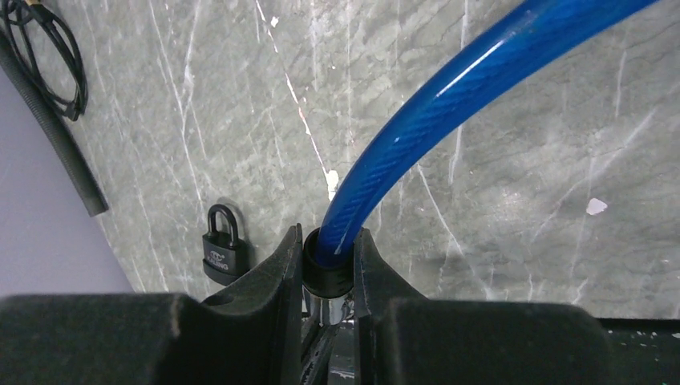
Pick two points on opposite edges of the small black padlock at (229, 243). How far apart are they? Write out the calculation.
True span ≈ 4.9 cm
Edge pixels: (203, 245), (247, 243)
Span in pixels = √((247 - 203)² + (245 - 243)²) = 44 px
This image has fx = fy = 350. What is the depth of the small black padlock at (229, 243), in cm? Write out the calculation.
Depth = focal length × true span / span in pixels = 350 × 4.9 / 44 = 39.0 cm
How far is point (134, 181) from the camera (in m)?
0.460
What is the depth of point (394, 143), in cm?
8.7
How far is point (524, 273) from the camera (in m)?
0.226
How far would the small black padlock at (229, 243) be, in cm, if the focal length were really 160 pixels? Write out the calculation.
Depth = focal length × true span / span in pixels = 160 × 4.9 / 44 = 17.8 cm
